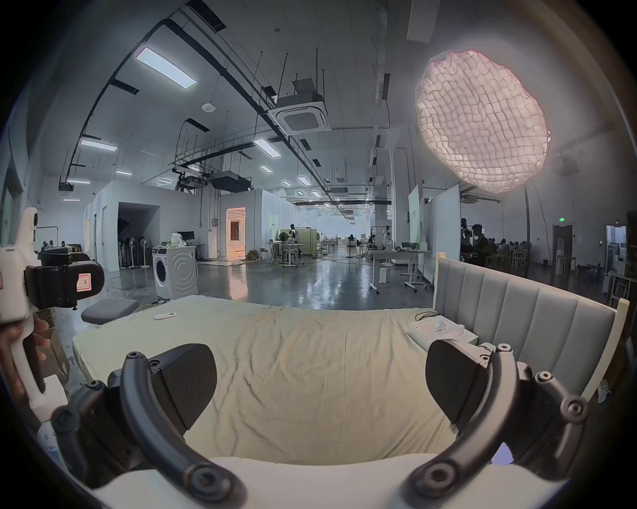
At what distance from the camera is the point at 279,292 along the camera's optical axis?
11.126 feet

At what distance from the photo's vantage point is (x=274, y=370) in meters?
0.586

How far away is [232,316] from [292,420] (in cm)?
81.8

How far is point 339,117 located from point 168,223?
7272 millimetres

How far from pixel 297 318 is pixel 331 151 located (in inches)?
315.98

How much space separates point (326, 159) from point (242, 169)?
373.7 cm

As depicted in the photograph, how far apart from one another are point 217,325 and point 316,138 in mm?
7631

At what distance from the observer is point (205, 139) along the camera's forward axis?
561.1 cm

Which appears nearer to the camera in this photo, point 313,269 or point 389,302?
point 389,302

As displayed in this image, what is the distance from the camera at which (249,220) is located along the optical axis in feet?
24.188

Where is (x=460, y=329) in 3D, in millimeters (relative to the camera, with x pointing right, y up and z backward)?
(628, -334, -644)

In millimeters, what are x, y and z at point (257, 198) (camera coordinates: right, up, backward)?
(-2511, 2287, -7278)

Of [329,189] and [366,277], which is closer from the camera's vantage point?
[366,277]

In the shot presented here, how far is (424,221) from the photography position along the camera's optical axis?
3899 millimetres

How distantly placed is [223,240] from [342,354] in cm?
800.0

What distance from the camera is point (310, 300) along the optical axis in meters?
2.949

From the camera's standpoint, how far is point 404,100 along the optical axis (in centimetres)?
392.6

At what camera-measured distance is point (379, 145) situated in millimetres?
6135

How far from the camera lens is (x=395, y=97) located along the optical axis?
12.690ft

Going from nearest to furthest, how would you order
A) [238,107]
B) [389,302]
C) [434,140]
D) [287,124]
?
[434,140] → [389,302] → [287,124] → [238,107]

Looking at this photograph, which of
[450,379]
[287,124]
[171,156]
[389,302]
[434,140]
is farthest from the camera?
[171,156]

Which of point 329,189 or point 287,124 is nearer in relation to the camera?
point 287,124

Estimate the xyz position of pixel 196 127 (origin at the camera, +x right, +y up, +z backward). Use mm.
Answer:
(-4295, 4500, -4734)
